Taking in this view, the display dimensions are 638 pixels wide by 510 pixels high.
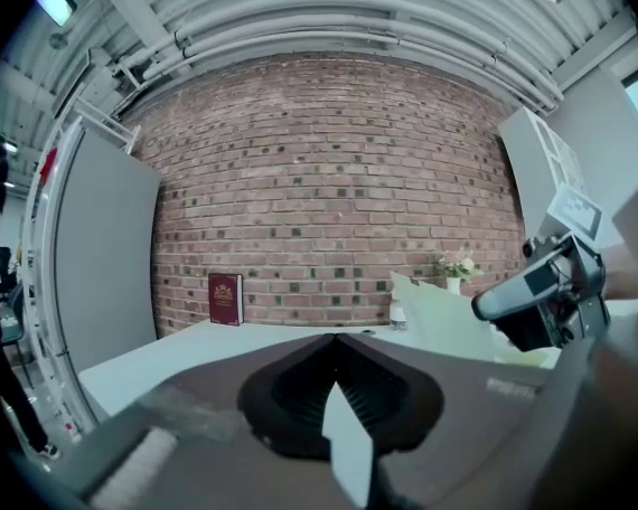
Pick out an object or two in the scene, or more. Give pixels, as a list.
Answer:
- folder (444, 317)

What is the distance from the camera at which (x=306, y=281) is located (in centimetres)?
70.2

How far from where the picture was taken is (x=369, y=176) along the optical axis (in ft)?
2.283

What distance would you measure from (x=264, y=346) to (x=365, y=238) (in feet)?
1.824

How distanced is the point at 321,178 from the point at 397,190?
13.81 inches

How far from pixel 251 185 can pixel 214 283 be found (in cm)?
47.3

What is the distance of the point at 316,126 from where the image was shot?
71.6 cm

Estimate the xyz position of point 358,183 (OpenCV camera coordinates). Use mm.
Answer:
(175, -316, 698)

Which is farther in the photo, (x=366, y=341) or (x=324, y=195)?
(x=324, y=195)

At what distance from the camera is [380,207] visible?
69.1cm

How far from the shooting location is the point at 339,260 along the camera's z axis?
27.40 inches

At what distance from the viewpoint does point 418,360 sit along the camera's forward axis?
0.065 meters

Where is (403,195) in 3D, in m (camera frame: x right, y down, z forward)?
(0.382, -0.272, 0.685)

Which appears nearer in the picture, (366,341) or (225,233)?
(366,341)

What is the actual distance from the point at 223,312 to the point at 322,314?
0.429 meters

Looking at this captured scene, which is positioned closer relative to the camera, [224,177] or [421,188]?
[421,188]

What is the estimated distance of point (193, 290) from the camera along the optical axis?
73.2cm

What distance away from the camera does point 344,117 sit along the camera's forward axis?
710 mm
